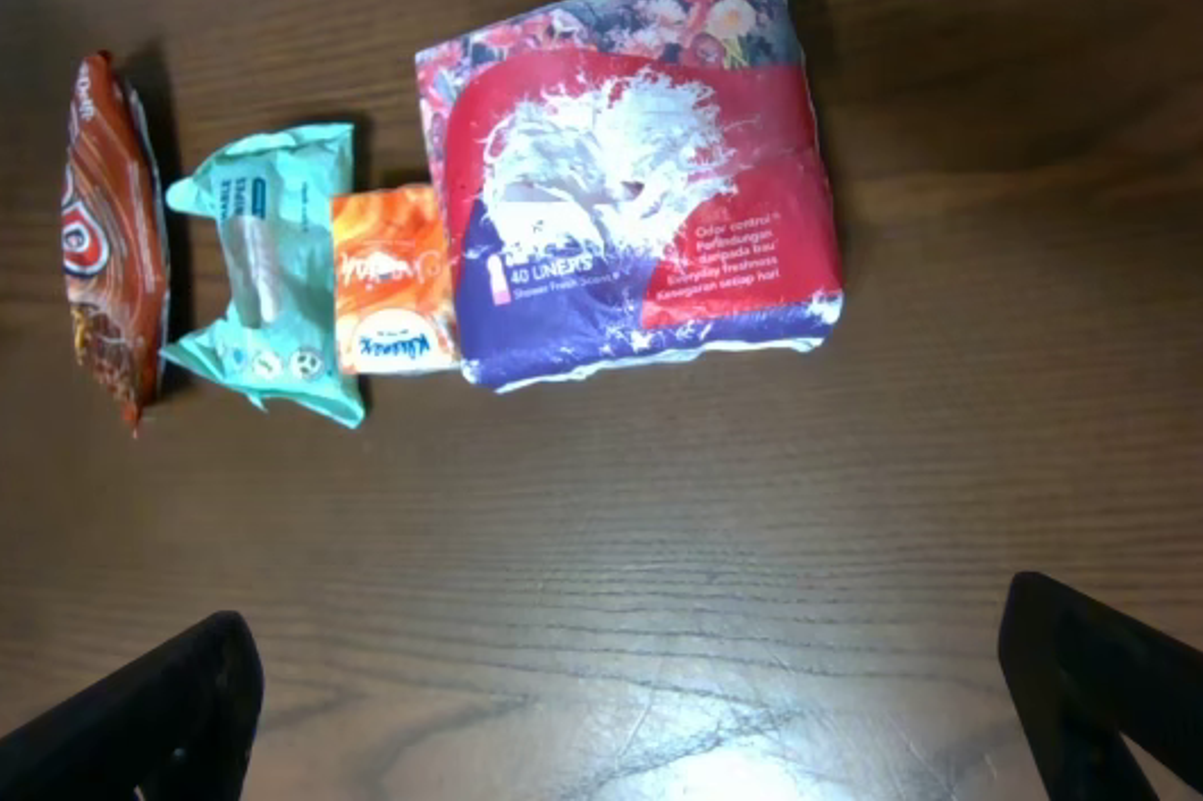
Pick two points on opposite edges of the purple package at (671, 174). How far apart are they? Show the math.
Real size ≈ 12.3 cm
Opposite edges: (445, 209), (816, 152)
Size in the image = √((816 − 445)² + (209 − 152)²) = 375 px
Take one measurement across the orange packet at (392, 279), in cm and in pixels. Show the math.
Real size ≈ 7.2 cm
Opposite edges: (386, 192), (399, 373)
Size in the image = √((399 − 386)² + (373 − 192)²) = 181 px
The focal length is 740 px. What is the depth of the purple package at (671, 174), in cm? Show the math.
Distance = focal length × real size / size in the image = 740 × 12.3 / 375 = 24.3 cm
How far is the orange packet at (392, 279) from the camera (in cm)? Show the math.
Distance = focal length × real size / size in the image = 740 × 7.2 / 181 = 29.4 cm
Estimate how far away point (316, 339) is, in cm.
30.2
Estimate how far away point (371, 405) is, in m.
0.325
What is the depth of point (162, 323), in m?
0.334
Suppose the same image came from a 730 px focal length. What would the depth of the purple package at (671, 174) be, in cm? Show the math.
Distance = focal length × real size / size in the image = 730 × 12.3 / 375 = 23.9 cm
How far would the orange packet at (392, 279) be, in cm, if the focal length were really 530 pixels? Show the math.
Distance = focal length × real size / size in the image = 530 × 7.2 / 181 = 21.1 cm
